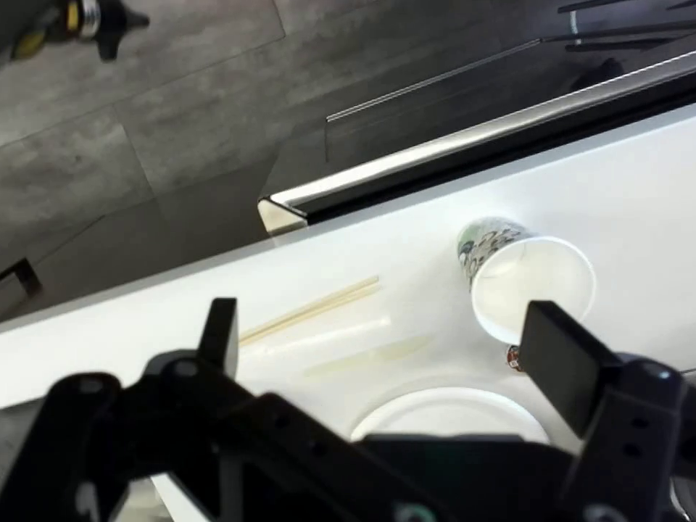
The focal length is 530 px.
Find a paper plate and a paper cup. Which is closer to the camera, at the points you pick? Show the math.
Paper plate: at (448, 396), depth ≈ 53.4 cm
Paper cup: at (491, 254), depth ≈ 38.9 cm
Comparison: 38.9 < 53.4
Answer: paper cup
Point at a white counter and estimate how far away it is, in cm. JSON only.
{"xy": [391, 250], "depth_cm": 50.8}
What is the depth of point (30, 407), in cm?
67.0
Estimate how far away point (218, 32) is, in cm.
122.1
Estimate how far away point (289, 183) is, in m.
0.577
